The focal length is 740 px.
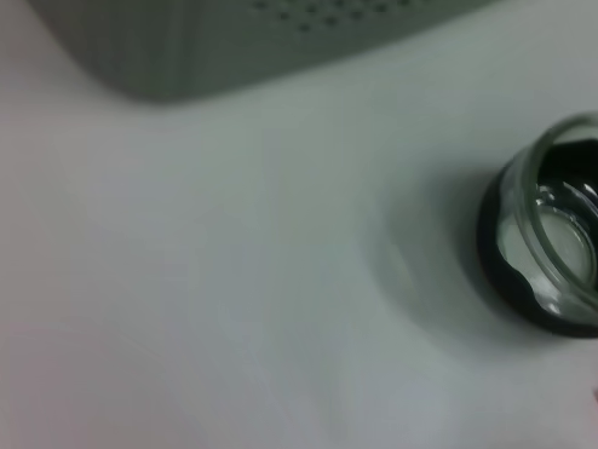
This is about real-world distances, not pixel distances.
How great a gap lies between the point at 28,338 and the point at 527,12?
9.98 inches

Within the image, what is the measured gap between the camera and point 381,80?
0.30m

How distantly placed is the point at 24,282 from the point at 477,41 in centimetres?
21.2

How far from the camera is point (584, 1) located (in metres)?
0.35

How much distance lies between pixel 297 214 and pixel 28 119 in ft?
0.33

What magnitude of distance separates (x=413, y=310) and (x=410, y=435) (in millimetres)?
44

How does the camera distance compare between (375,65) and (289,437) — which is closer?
(289,437)

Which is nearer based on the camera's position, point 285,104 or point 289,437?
point 289,437

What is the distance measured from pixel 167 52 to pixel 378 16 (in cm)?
8.1

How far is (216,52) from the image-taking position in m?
0.24

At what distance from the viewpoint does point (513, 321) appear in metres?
0.28

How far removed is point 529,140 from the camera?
12.29 inches

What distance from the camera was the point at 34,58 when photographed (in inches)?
10.67

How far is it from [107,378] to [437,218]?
13.6 centimetres

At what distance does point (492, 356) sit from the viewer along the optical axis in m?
0.27

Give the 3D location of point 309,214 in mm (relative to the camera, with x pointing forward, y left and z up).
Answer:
(275, -4, 4)

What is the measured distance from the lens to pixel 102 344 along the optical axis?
24.0 cm

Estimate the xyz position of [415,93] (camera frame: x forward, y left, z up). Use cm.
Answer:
(30.7, -4.9, 5.5)

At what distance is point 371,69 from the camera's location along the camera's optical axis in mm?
306

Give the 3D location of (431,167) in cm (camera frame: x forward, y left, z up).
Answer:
(29.5, -5.3, 2.3)

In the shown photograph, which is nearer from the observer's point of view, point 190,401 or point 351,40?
point 190,401
